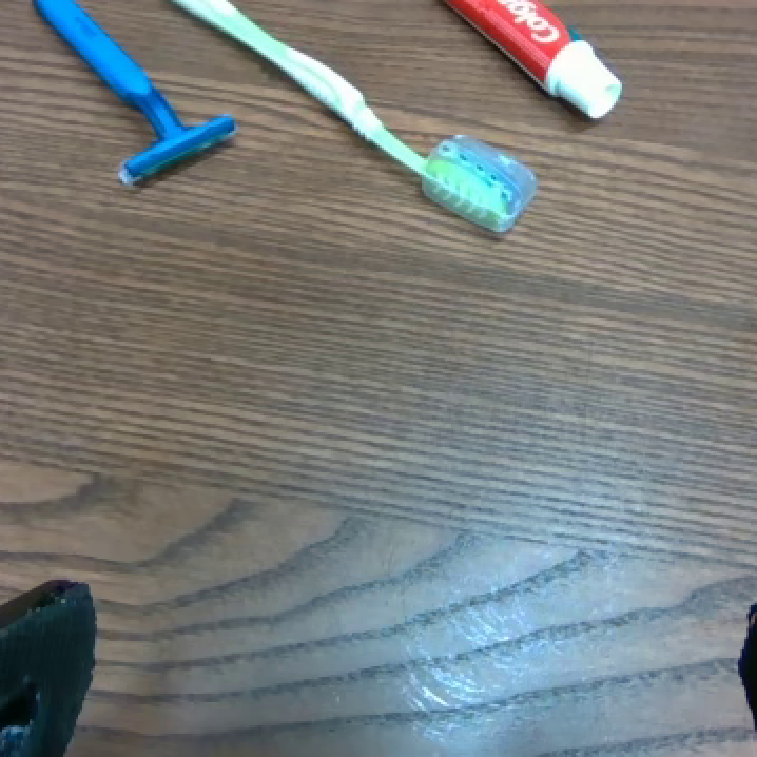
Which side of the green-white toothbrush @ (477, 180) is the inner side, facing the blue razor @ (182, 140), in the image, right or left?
left
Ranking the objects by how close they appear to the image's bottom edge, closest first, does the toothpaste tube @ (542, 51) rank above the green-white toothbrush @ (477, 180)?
no
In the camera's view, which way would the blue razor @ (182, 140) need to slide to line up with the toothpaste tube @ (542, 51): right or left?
right
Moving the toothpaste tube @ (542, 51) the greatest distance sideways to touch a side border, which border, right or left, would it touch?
left
